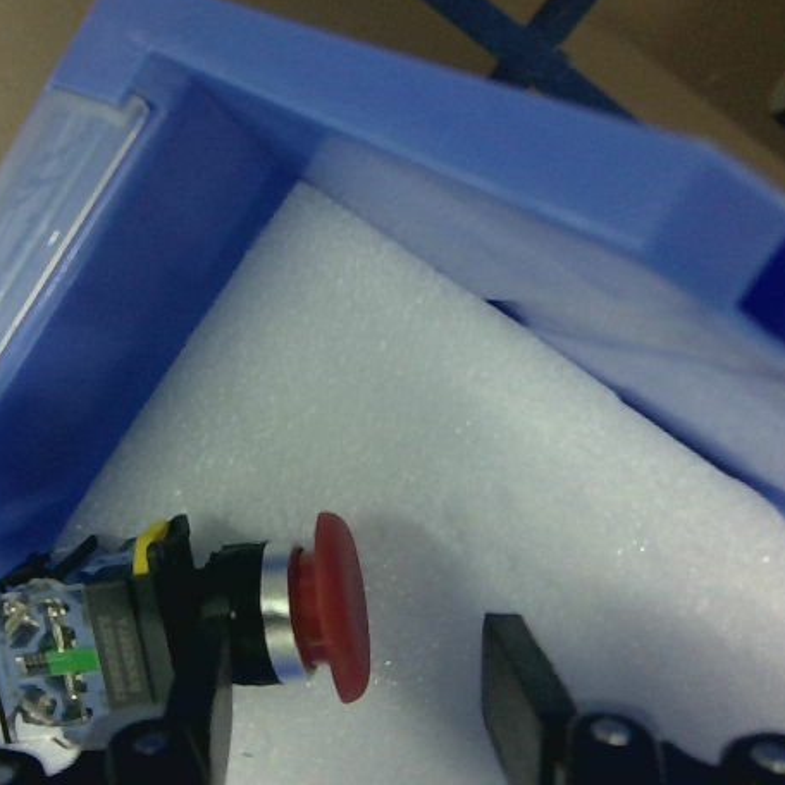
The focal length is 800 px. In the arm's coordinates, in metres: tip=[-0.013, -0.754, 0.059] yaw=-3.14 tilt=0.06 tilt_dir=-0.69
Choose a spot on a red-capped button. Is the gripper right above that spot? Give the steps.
Red-capped button: pixel (324, 577)
Where the gripper would land: (354, 661)
Offset right in the image ~ -0.005 m
Offset up in the image ~ 0.017 m
Image right, in the arm's axes = (cos(yaw), sin(yaw)) = (cos(-3.14), sin(-3.14)) = (-1.000, -0.002)
Image up, in the arm's axes = (-sin(yaw), cos(yaw)) = (0.002, -1.000)
Move = offset right * image right + offset up * image up = -0.005 * (-1.000, -0.002) + 0.017 * (0.002, -1.000) = (0.005, -0.017) m
Target = tip + move = (-0.013, -0.754) + (0.005, -0.017) = (-0.008, -0.771) m
Distance to move = sqrt(0.005**2 + (-0.017)**2) = 0.018 m
Lined up (within 0.02 m)? 0.018 < 0.02, so yes
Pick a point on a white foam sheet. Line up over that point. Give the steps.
White foam sheet: pixel (346, 384)
Where the gripper would land: (354, 661)
Offset right in the image ~ 0.000 m
Offset up in the image ~ 0.053 m
Image right, in the arm's axes = (cos(yaw), sin(yaw)) = (cos(-3.14), sin(-3.14)) = (-1.000, -0.002)
Image up, in the arm's axes = (-sin(yaw), cos(yaw)) = (0.002, -1.000)
Move = offset right * image right + offset up * image up = 0.000 * (-1.000, -0.002) + 0.053 * (0.002, -1.000) = (0.000, -0.053) m
Target = tip + move = (-0.013, -0.754) + (0.000, -0.053) = (-0.013, -0.807) m
Distance to move = sqrt(0.000**2 + (-0.053)**2) = 0.053 m
Lined up to begin with (within 0.02 m)? 0.053 >= 0.02, so no
